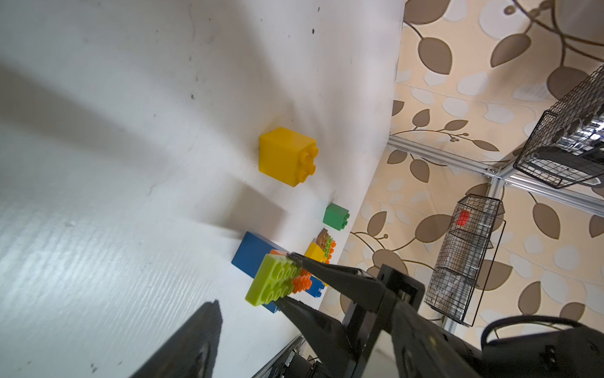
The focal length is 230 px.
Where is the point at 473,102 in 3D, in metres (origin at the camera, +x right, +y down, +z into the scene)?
(0.465, -0.218, 0.603)

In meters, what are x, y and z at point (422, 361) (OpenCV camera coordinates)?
(0.038, 0.051, 0.072)

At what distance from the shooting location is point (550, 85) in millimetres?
464

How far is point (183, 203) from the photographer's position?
0.147 metres

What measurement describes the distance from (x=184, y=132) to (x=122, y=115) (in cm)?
3.1

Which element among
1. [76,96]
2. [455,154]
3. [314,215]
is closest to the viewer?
[76,96]

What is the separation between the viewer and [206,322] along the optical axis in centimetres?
8.5

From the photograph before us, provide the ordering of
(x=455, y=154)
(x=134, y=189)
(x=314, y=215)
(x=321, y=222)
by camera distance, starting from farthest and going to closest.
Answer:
(x=455, y=154), (x=321, y=222), (x=314, y=215), (x=134, y=189)

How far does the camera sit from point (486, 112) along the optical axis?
610 mm

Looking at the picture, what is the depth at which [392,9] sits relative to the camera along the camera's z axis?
0.374 m

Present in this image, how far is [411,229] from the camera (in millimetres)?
874

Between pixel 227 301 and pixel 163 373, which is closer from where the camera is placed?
pixel 163 373

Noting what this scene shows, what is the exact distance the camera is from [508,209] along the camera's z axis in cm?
79.4

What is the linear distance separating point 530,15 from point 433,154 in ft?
1.824

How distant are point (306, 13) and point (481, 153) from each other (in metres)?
0.859

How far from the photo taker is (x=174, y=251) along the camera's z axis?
0.507 feet

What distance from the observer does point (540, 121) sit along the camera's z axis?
485 mm

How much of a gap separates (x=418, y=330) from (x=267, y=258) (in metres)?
0.117

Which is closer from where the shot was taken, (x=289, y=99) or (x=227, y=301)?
(x=289, y=99)

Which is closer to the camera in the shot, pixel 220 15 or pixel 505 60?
pixel 220 15

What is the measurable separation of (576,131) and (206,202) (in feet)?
1.769

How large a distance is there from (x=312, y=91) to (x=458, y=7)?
0.405 metres

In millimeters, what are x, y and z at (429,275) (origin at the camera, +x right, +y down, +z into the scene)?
(461, 291, 820)
